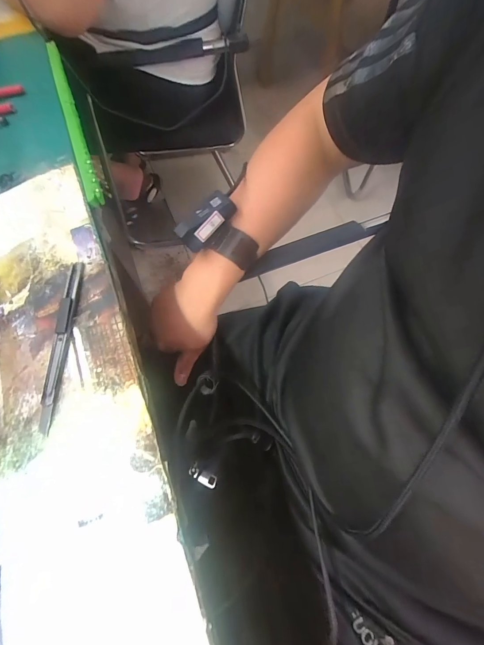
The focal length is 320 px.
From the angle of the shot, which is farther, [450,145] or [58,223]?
[58,223]

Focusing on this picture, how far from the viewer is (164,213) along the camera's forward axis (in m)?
1.247

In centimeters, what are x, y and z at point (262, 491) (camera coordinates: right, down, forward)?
(2.2, 19.6, 38.6)

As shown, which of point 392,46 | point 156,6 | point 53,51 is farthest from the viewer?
point 156,6

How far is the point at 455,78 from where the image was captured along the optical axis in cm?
20.1

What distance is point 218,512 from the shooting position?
0.373 m

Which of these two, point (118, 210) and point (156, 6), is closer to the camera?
point (156, 6)

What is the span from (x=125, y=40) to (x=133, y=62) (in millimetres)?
38

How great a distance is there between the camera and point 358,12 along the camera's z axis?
0.926 meters

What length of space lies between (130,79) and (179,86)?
110 millimetres

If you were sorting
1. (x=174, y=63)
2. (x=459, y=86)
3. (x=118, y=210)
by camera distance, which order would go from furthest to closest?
(x=118, y=210) > (x=174, y=63) > (x=459, y=86)

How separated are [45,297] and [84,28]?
1.971ft

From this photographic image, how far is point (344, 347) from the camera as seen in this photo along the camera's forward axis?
27.5 centimetres

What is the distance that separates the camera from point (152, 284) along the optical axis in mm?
1148

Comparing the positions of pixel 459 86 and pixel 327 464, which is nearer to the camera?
pixel 459 86

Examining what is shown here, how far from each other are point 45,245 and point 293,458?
33.9 centimetres

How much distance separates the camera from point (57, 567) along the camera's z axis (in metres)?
0.212

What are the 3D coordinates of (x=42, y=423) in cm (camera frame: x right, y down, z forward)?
(-15.1, 7.6, 24.0)

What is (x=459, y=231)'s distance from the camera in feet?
0.686

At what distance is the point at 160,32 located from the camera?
59.1 cm

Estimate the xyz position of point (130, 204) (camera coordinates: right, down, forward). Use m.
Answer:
(-0.411, -0.433, 1.148)

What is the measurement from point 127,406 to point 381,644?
12.60 inches

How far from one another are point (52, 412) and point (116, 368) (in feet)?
0.183
